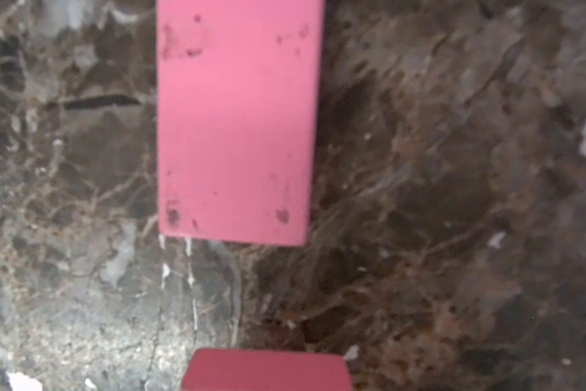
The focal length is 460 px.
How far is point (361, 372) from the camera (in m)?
0.104
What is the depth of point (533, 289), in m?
0.094
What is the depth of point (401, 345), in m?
0.101
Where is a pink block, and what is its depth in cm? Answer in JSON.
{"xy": [240, 50], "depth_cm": 7.8}
